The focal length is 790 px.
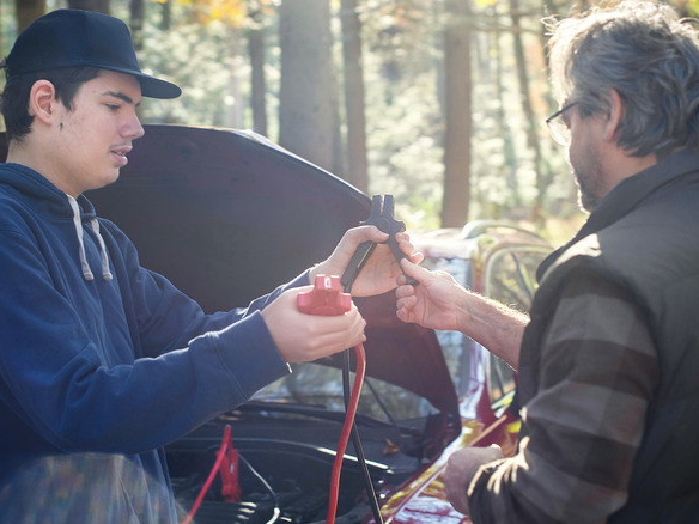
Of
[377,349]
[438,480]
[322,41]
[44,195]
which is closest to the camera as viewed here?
[44,195]

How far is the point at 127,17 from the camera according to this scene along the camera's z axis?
20.7 m

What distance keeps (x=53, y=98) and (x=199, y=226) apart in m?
1.10

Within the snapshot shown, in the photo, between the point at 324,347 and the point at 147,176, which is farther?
the point at 147,176

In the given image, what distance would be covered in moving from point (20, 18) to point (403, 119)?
80.3 ft

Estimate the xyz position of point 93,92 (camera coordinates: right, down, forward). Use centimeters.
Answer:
(-68, -45, 210)

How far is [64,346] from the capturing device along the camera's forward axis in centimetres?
169

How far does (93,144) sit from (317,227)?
3.38ft

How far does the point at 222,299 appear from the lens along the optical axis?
3283 millimetres

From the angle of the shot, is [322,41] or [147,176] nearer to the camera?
[147,176]

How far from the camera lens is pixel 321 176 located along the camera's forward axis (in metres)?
2.66

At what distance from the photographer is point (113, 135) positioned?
2.15 metres

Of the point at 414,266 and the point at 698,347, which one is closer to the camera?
the point at 698,347

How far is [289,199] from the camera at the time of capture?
289cm

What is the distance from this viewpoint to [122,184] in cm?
293

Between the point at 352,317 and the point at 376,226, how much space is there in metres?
0.74

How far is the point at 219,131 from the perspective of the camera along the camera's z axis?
2.64m

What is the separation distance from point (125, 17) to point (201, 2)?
418 cm

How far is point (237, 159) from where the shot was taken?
108 inches

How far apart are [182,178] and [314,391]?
4.98ft

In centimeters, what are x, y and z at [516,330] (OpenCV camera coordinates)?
(52, 22, 249)

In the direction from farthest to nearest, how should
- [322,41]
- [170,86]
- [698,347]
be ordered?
[322,41] > [170,86] > [698,347]

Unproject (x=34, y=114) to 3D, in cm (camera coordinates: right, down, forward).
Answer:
(-83, -39, 207)
